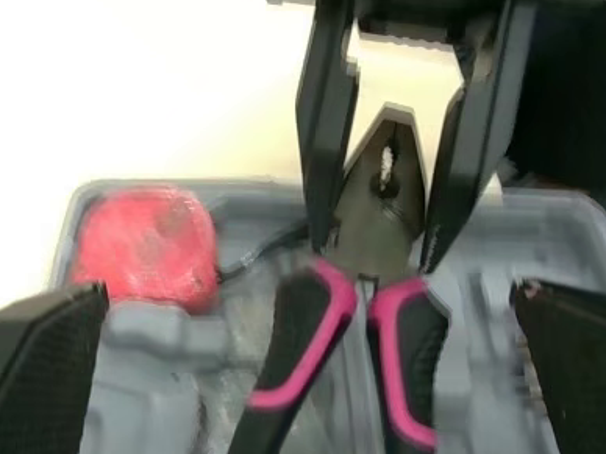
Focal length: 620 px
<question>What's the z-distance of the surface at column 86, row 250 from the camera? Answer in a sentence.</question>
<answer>The distance from the camera to the surface at column 86, row 250 is 25.7 cm.</answer>
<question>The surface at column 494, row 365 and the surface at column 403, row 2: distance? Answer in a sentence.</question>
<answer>The segment joining the surface at column 494, row 365 and the surface at column 403, row 2 has a length of 15.4 cm.</answer>
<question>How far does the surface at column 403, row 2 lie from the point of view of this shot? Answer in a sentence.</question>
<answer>The surface at column 403, row 2 appears at a camera distance of 16.6 cm.</answer>
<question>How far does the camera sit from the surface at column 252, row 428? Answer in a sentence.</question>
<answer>Relative to the camera, the surface at column 252, row 428 sits at a depth of 14.9 cm.</answer>
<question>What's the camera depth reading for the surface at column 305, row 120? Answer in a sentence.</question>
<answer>The surface at column 305, row 120 is at a depth of 16.8 cm.</answer>
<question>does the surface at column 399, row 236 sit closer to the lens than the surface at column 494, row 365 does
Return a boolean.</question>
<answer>True</answer>
